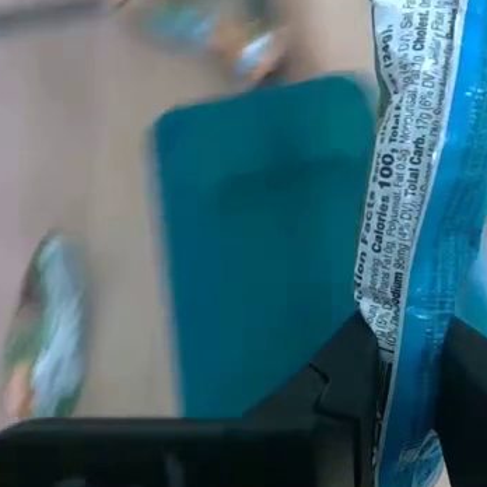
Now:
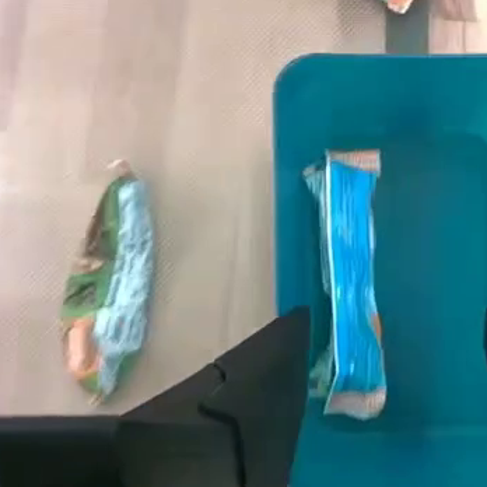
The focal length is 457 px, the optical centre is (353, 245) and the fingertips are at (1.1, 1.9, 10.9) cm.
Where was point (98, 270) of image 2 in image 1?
[34, 326]
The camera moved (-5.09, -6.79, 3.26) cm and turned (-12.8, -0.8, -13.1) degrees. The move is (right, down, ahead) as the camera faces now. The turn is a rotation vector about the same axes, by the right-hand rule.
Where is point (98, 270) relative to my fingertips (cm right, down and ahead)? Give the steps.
Same point in image 1: (34, 326)
Lens distortion: small
Corrected for the turn = (34, 326) rotated by (12.8, 0.8, 13.1) degrees = (44, 151)
Parallax in y = 151 - 270 = -119 px
Pixels from centre = 151 - 245 = -94 px
Depth = (focal length · move down - pixels from centre · move ahead) / parallax = (457 · (-6.79) - (-94) · 3.26) / (-119) = (-3103.03 - (-306.44)) / (-119) = -2796.59 / (-119) = 23.5 cm
Right of the camera = (x - centre x) · depth / focal length = (98 - 353) · 23.5 / 457 = -13.1 cm
Down from the camera = (y - centre y) · depth / focal length = (270 - 245) · 23.5 / 457 = 1.3 cm
Offset = (right, down, depth) - fingertips = (-13.1, 1.3, 23.5) - (1.1, 1.9, 10.9) = (-14.2, -0.6, 12.6) cm
If I closed now, would that point be between the fingertips? no
